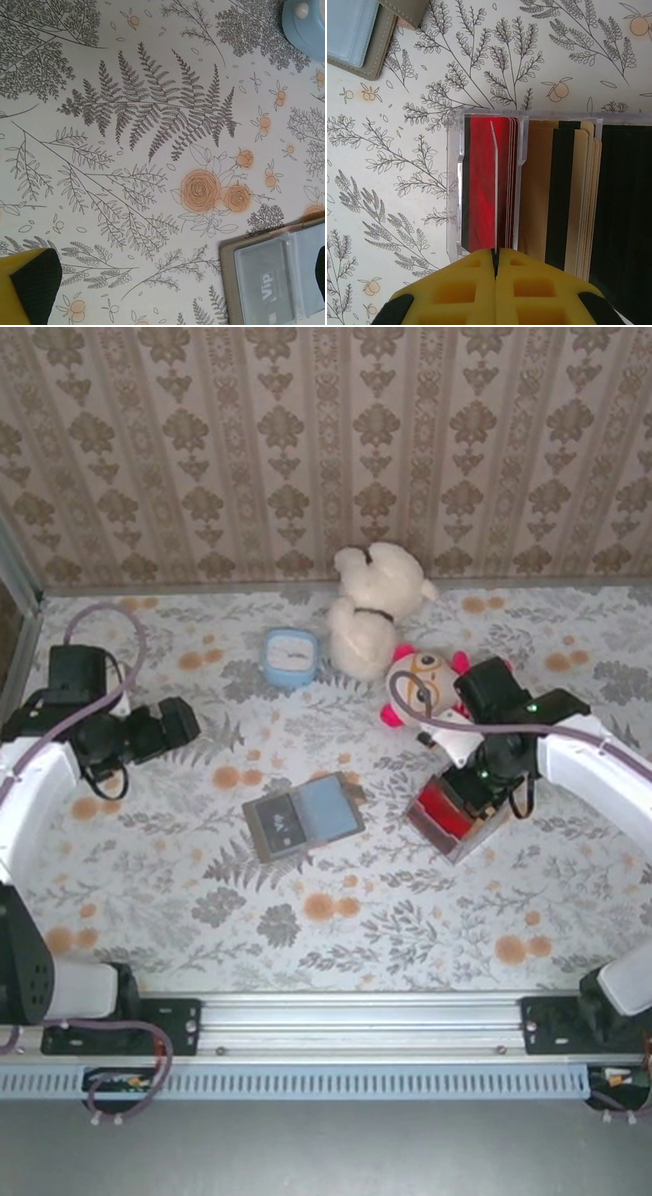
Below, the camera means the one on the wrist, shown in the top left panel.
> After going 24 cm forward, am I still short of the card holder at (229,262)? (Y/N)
N
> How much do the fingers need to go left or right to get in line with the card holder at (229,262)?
Right: 4.2 cm
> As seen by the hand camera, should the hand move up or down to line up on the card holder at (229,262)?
Down
